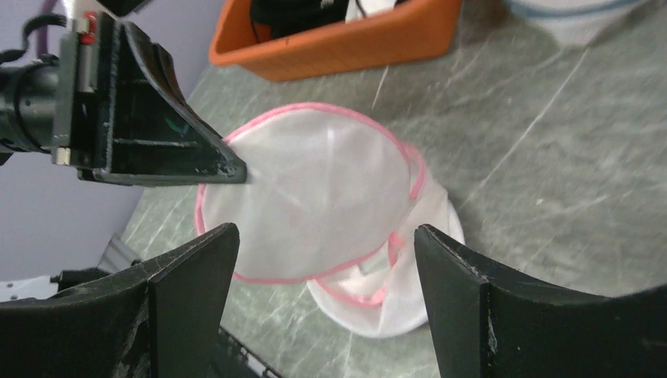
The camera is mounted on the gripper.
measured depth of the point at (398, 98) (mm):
417
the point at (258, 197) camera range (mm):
230
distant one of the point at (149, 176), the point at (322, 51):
point at (322, 51)
